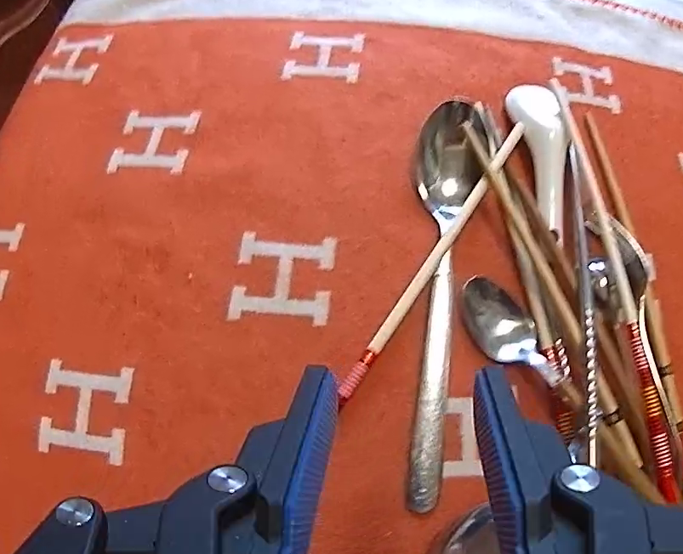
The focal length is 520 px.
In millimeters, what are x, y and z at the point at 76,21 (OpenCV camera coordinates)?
(-204, -183, 321)

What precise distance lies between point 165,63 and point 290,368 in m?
0.211

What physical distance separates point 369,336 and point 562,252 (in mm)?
106

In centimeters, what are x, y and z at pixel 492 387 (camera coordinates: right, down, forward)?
(3.1, 2.4, 10.4)

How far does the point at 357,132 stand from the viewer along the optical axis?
283mm

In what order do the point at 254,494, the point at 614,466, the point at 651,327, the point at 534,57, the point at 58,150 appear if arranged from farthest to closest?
the point at 534,57 > the point at 58,150 > the point at 651,327 > the point at 614,466 > the point at 254,494

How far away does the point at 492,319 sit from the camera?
0.771ft

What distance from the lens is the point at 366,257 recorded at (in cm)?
25.3

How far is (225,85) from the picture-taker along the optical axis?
0.296 m

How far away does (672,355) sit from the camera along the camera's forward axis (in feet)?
0.766

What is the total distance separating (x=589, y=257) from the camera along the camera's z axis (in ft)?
0.832

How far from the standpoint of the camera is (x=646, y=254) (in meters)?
0.258

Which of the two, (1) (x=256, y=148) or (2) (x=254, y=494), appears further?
(1) (x=256, y=148)

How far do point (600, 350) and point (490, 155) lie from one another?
0.383ft

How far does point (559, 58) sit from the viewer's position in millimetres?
316

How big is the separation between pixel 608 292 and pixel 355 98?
0.179 meters

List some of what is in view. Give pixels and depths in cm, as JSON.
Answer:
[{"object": "small metal spoon", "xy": [496, 319], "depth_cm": 23.5}, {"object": "orange cloth", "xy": [183, 231], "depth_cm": 25.6}, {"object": "white ceramic spoon", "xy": [544, 146], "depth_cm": 26.6}, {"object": "large metal spoon", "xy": [441, 178], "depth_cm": 25.7}]
